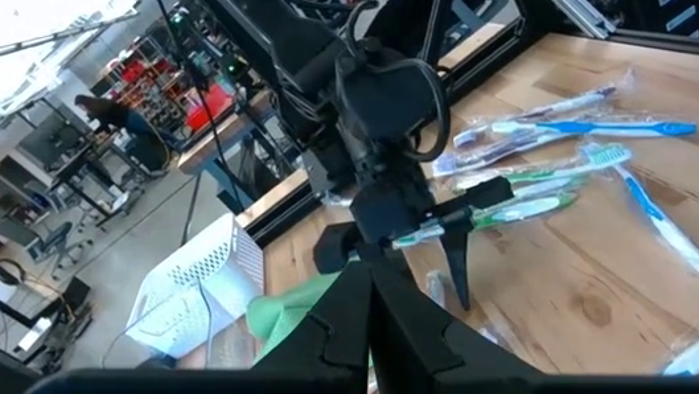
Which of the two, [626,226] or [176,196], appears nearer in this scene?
[626,226]

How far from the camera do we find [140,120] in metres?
5.364

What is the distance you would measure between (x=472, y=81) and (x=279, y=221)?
0.383 metres

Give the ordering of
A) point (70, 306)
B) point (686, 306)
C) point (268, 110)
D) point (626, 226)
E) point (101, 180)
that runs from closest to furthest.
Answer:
point (686, 306) < point (626, 226) < point (268, 110) < point (70, 306) < point (101, 180)

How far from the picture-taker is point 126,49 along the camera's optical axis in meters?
4.984

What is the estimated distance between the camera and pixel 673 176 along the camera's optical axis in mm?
367

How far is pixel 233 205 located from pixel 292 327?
6.240 ft

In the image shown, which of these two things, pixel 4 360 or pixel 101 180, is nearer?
pixel 4 360

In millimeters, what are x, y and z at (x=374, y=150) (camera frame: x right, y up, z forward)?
(19, 37, 342)

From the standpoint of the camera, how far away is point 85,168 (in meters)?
5.252

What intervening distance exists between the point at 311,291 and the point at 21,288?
16.892 ft

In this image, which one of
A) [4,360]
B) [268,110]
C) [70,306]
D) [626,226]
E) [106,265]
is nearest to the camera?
[626,226]

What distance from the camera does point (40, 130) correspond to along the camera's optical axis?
4.790m

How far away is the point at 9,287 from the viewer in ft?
13.841

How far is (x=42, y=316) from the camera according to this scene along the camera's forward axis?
394.8cm

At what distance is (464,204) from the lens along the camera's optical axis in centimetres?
36.7

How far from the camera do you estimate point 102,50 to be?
16.049ft

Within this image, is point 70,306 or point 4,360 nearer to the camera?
point 4,360

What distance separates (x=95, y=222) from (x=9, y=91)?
1.795 metres

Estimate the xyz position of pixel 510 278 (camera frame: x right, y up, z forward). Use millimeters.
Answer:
(144, -73, 387)

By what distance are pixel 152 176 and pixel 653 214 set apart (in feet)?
20.628

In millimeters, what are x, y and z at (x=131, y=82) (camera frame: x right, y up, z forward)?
(-2615, 1368, 5038)

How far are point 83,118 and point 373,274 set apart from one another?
5906 mm
